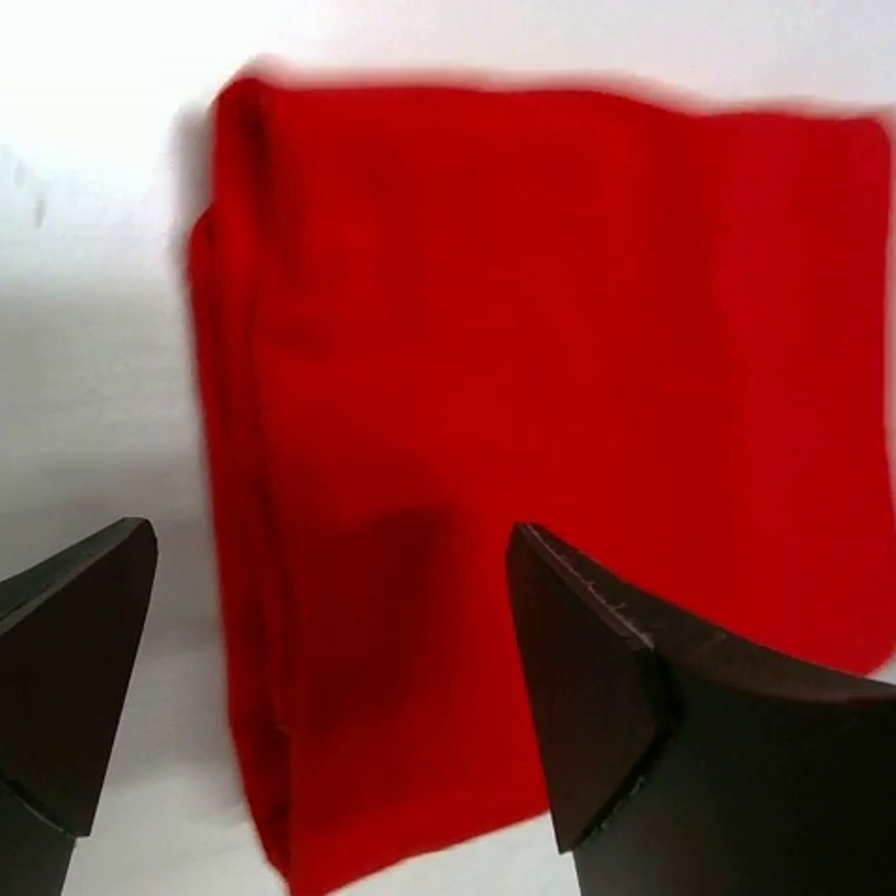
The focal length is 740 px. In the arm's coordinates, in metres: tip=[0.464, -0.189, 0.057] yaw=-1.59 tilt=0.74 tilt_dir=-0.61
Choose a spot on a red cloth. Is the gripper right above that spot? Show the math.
Red cloth: pixel (588, 316)
Where the gripper would land: (289, 504)
Error right in the image ≈ 0.087 m
Error up in the image ≈ 0.039 m
Image right, in the arm's axes = (cos(yaw), sin(yaw)) = (cos(-1.59), sin(-1.59)) = (-0.019, -1.000)
Image up, in the arm's axes = (-sin(yaw), cos(yaw)) = (1.000, -0.019)
Move = error right × image right + error up × image up = 0.087 × (-0.019, -1.000) + 0.039 × (1.000, -0.019) = (0.037, -0.088) m
New position = tip + move = (0.464, -0.189) + (0.037, -0.088) = (0.501, -0.277) m
Distance to move = √(0.037² + (-0.088)²) = 0.095 m
Lined up (within 0.02 m)? 0.095 ≥ 0.02, so no
